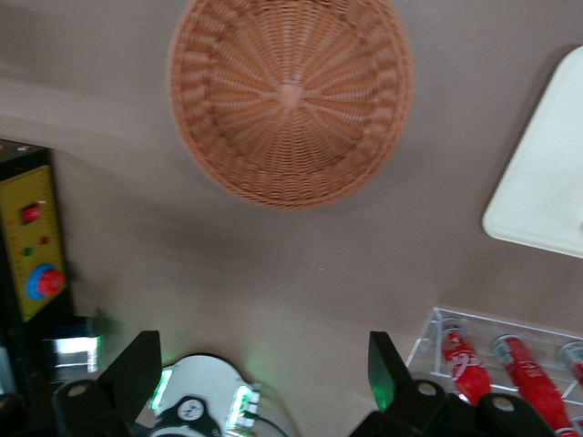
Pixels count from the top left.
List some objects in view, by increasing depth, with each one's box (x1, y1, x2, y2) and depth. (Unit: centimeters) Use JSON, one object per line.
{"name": "round wicker basket", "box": [169, 0, 413, 209], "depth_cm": 47.1}
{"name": "red bottle", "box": [441, 318, 491, 405], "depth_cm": 50.4}
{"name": "white plastic tray", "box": [483, 47, 583, 258], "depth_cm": 50.4}
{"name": "red bottle", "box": [493, 335, 579, 437], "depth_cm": 51.8}
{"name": "yellow black control box", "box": [0, 139, 74, 395], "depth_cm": 54.8}
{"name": "clear plastic tray", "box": [406, 308, 583, 418], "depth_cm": 64.6}

